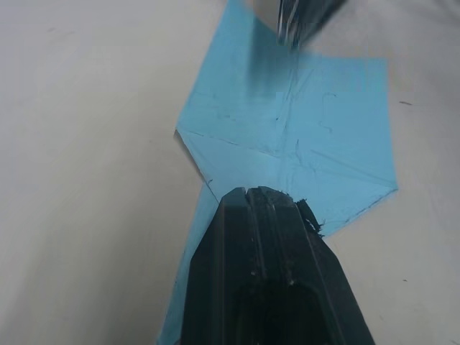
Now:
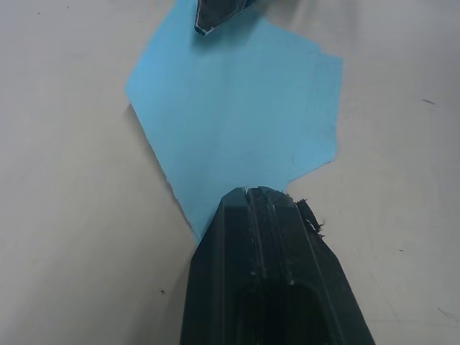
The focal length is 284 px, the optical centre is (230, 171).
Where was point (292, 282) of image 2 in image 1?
on the gripper
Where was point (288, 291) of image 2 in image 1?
on the gripper
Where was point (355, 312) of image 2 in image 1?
on the gripper
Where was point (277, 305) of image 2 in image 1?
on the gripper
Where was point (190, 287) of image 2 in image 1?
on the gripper
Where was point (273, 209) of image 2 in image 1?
on the gripper
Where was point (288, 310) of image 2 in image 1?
on the gripper
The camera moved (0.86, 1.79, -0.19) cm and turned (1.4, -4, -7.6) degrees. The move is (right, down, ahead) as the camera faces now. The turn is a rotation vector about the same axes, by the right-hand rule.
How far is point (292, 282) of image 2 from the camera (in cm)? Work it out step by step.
Same point in image 1: it moves with the camera, so can't triangulate
Estimated depth ≈ 5.6 cm
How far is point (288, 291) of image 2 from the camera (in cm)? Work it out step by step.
Same point in image 1: it moves with the camera, so can't triangulate
Estimated depth ≈ 5.6 cm
